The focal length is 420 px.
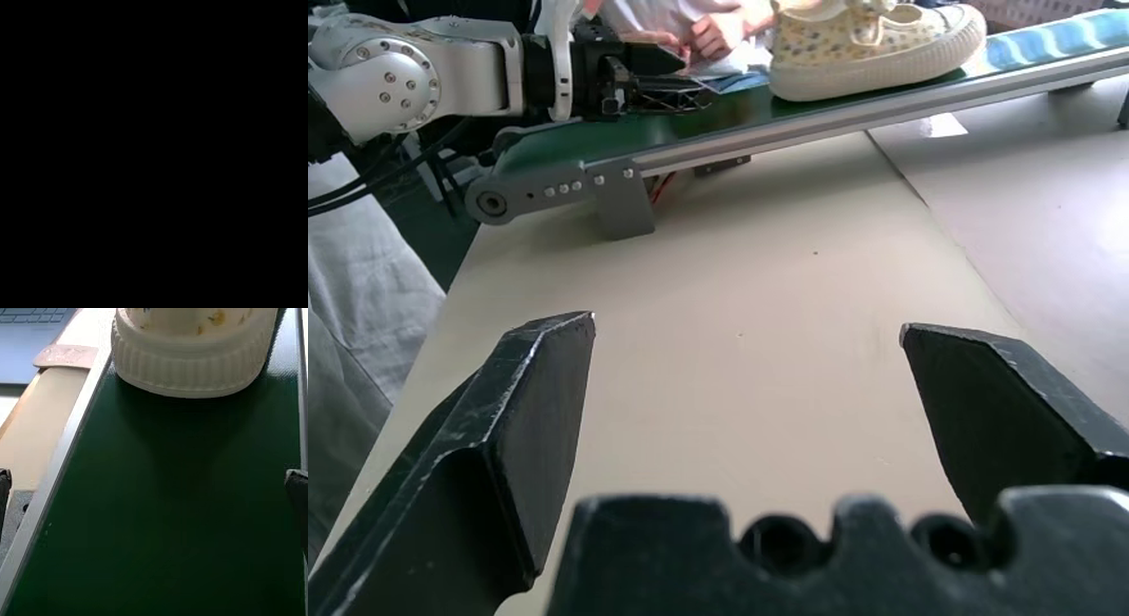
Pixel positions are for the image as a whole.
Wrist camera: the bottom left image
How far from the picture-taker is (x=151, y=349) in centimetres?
18.5

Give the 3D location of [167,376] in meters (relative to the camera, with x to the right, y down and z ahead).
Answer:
(0.006, -0.038, 0.188)

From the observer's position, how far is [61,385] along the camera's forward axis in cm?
26.1

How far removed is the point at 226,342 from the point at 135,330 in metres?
0.040

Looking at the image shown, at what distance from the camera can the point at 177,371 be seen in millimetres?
186

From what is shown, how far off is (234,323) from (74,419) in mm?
83

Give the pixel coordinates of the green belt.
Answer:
(178,557)

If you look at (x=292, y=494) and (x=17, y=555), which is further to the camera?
(x=17, y=555)

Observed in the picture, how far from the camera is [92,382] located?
8.54 inches

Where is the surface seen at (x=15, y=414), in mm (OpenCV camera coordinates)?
(-83, -29, 244)

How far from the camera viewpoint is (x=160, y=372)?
18.8cm

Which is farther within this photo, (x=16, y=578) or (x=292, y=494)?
(x=16, y=578)

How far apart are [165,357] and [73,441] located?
0.179 feet

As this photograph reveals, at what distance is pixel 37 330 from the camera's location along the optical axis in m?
0.461

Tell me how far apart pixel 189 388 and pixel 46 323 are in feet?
1.112

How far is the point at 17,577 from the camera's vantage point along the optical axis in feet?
0.429

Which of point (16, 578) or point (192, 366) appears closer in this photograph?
point (16, 578)

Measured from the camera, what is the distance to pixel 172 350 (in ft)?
0.598
